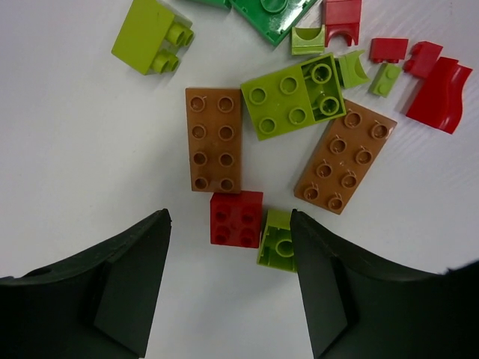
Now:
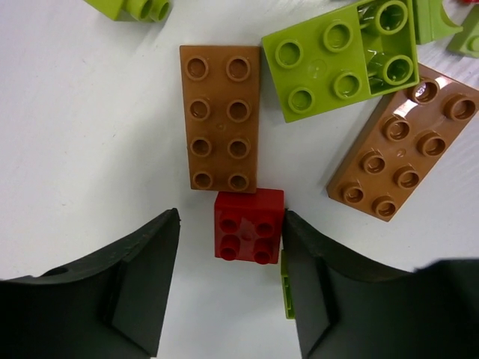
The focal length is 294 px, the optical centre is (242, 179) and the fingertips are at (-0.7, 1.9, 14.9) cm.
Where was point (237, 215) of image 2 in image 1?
[227, 210]
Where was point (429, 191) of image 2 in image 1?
[366, 190]
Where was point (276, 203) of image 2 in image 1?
[256, 201]
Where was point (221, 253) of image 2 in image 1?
[215, 240]
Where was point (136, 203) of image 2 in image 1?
[150, 201]
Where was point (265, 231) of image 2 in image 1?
[248, 222]
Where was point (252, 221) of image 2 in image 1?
[239, 215]
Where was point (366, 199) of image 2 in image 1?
[320, 196]
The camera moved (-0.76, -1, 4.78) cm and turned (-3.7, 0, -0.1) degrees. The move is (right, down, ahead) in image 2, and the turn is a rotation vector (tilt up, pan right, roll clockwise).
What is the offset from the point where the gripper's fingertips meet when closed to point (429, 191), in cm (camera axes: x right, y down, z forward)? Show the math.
Match in image 1: (366, 190)
Lens distortion: small
Corrected for the turn = (366, 190) rotated by (3.7, 0, 0.1) degrees = (366, 171)
Shift in x = 366 - 429 = -63 px
Pixels from centre = 366 - 242 = 124 px
Depth = (focal length * move right - pixels from centre * move ahead) / shift = (294 * (-0.76) - 124 * 4.78) / (-63) = (-223.44 - 592.72) / (-63) = -816.16 / (-63) = 13.0 cm
Right of the camera = (x - centre x) * depth / focal length = (429 - 242) * 13.0 / 294 = 8.3 cm
Down from the camera = (y - centre y) * depth / focal length = (191 - 179) * 13.0 / 294 = 0.5 cm
Offset = (right, down, depth) - fingertips = (8.3, 0.5, 13.0) - (-0.7, 1.9, 14.9) = (9.0, -1.4, -1.9) cm
Between the fingers? no
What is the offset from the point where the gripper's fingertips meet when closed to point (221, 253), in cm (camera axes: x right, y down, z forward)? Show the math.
Match in image 1: (215, 240)
Lens distortion: small
Corrected for the turn = (215, 240) rotated by (3.7, 0, 0.1) degrees = (215, 220)
Shift in y = 220 - 253 = -33 px
Pixels from centre = 220 - 179 = 41 px
Depth = (focal length * move down - pixels from centre * move ahead) / shift = (294 * (-1) - 41 * 4.78) / (-33) = (-294 - 195.98) / (-33) = -489.98 / (-33) = 14.8 cm
Right of the camera = (x - centre x) * depth / focal length = (221 - 242) * 14.8 / 294 = -1.1 cm
Down from the camera = (y - centre y) * depth / focal length = (253 - 179) * 14.8 / 294 = 3.7 cm
Offset = (right, down, depth) - fingertips = (-1.1, 3.7, 14.8) - (-0.7, 1.9, 14.9) = (-0.4, 1.8, -0.1) cm
Between the fingers? maybe
